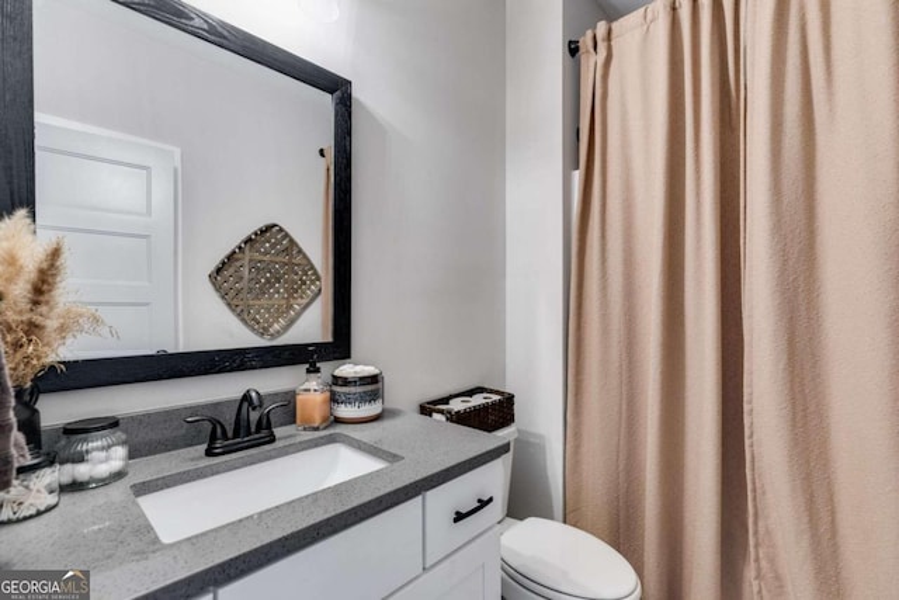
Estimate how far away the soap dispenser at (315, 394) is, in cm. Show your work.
Opposite edges: (312, 348), (316, 430)
Actual size ≈ 21.8 cm
Apparent size = √((316 - 312)² + (430 - 348)²) = 82 px
Focal length ≈ 420 px
Distance = focal length · actual size / apparent size = 420 · 21.8 / 82 = 111.7 cm
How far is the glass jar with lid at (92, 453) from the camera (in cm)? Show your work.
Opposite edges: (93, 417), (93, 488)
Actual size ≈ 12.8 cm
Apparent size = 488 - 417 = 71 px
Distance = focal length · actual size / apparent size = 420 · 12.8 / 71 = 75.7 cm
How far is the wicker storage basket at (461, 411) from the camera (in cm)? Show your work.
Opposite edges: (419, 404), (511, 426)
Actual size ≈ 35.4 cm
Apparent size = √((511 - 419)² + (426 - 404)²) = 95 px
Distance = focal length · actual size / apparent size = 420 · 35.4 / 95 = 156.5 cm
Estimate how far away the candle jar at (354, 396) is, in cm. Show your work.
Opposite edges: (357, 363), (357, 423)
Actual size ≈ 16.3 cm
Apparent size = 423 - 363 = 60 px
Distance = focal length · actual size / apparent size = 420 · 16.3 / 60 = 114.1 cm
